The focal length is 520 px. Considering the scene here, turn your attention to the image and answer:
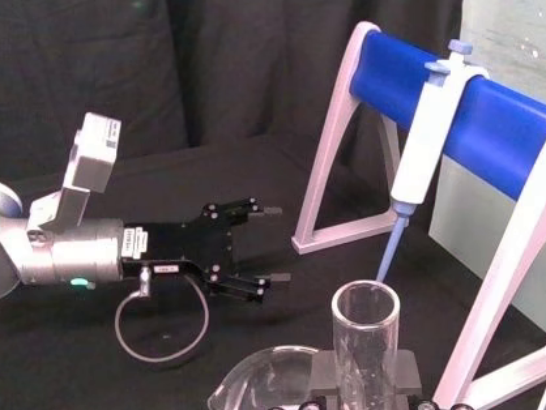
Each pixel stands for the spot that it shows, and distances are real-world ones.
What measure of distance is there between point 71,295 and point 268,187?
1.044 ft

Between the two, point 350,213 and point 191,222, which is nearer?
point 191,222

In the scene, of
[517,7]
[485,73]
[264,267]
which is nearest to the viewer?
[485,73]

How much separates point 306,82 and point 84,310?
0.533m

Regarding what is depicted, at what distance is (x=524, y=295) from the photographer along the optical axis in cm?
92.5

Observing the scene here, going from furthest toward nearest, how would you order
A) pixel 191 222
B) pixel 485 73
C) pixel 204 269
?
1. pixel 191 222
2. pixel 204 269
3. pixel 485 73

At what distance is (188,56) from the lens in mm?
824

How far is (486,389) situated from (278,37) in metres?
0.622

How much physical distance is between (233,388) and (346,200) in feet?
1.452

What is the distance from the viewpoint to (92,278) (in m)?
0.462

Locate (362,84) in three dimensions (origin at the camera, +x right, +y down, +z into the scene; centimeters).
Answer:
(9.4, -12.6, 53.1)

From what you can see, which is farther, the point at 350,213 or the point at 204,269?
the point at 350,213

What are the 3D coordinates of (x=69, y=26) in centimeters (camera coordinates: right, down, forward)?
(-27.7, -24.5, 73.5)

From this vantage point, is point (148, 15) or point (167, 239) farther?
point (148, 15)

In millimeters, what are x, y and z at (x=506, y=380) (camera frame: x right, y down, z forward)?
(217, 164, 458)

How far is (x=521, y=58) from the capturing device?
0.788 meters

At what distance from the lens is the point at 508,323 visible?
53.6cm

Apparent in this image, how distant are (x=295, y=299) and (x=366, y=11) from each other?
1.735 ft

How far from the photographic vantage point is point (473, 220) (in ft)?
3.276

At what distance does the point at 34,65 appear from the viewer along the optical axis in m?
0.751

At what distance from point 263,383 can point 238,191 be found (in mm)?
436

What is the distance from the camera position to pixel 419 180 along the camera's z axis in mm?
424

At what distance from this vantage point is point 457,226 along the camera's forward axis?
1.047 meters
